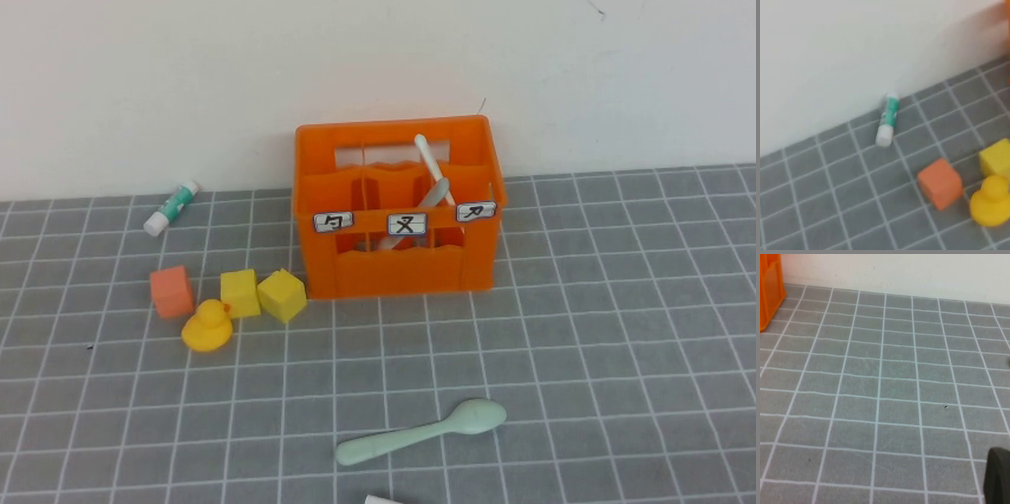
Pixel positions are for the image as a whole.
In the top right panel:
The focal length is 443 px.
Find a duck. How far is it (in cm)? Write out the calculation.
Position in the image: (991, 202)
Edges: (991, 175), (991, 226)
Span in the image = 226 - 175 = 51 px
Real span: about 5.6 cm
Depth = focal length * real span / span in the image = 443 * 5.6 / 51 = 48.6 cm
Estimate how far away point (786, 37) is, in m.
0.509
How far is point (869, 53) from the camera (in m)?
0.558
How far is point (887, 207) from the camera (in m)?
0.536
